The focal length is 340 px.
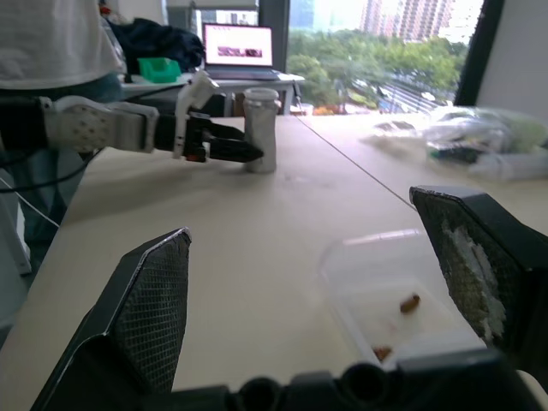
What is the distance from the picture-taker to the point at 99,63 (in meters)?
1.036

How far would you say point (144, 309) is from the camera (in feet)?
0.228

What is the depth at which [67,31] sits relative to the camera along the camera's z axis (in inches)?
37.21

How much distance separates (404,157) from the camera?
564mm

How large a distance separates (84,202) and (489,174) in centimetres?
55.3

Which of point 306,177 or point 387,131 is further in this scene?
point 387,131

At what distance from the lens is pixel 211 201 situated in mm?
387

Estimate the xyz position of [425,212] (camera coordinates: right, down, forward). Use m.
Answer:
(0.044, 0.002, 0.094)

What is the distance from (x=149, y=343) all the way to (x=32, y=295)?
25.6cm

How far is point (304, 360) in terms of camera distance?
0.693ft

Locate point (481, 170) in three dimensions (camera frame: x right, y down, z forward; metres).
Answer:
(0.322, -0.052, 0.508)

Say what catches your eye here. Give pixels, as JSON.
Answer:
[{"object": "laptop", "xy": [231, 48]}]

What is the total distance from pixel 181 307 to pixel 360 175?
43.6 cm

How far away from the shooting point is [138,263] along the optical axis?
7.5cm

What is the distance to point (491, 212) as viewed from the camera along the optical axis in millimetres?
71

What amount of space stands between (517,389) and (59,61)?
118.4cm

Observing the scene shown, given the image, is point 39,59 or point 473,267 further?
point 39,59
